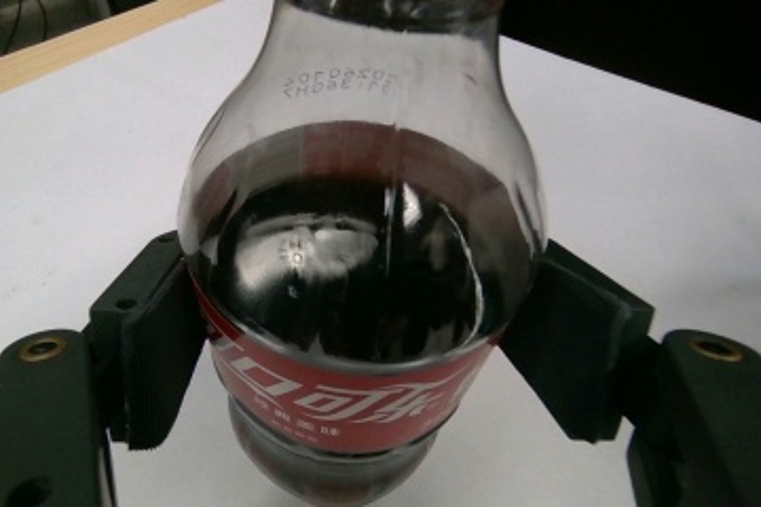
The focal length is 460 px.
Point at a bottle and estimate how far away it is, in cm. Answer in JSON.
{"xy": [362, 237], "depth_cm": 7.0}
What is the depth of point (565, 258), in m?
0.091
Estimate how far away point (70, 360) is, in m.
0.069
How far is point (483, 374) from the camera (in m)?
0.214
